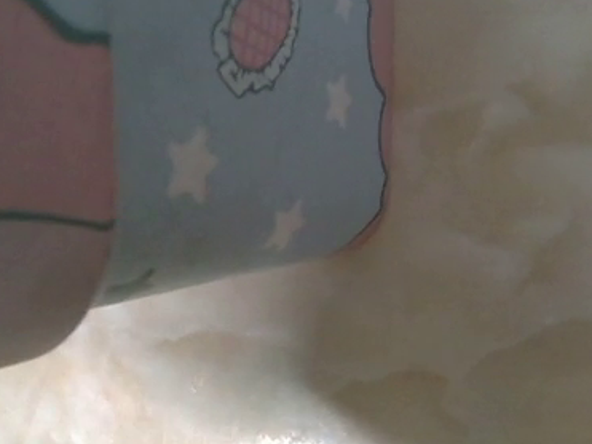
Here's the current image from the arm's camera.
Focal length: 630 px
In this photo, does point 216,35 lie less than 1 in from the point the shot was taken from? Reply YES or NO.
NO.

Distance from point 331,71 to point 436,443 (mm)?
They're about 58 mm apart.

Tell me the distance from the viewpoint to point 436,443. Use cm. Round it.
Maybe 10 cm.

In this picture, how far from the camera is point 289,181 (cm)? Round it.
About 7 cm.

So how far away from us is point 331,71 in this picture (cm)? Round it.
Somewhere near 8 cm.

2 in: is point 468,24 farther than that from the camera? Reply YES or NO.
YES.

